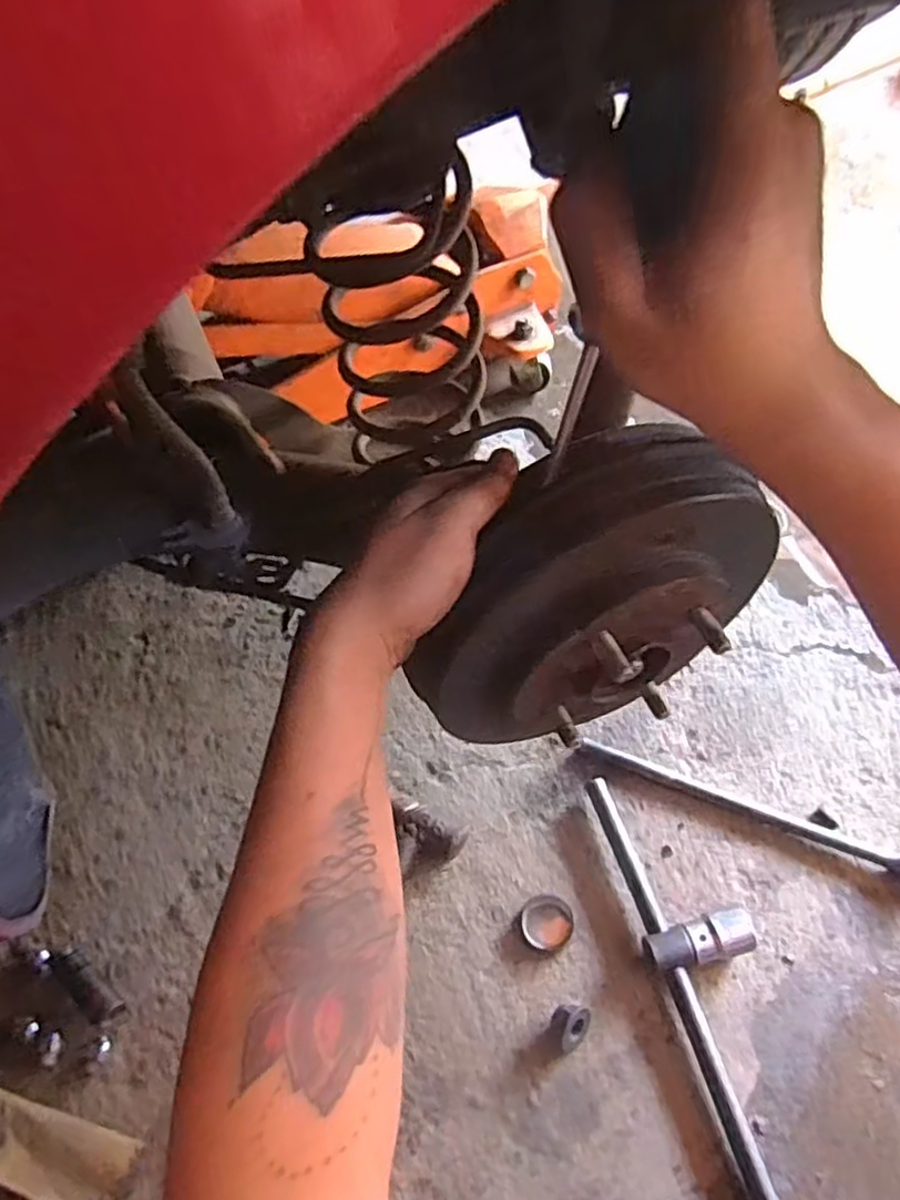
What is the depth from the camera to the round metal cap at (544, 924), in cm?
71.5
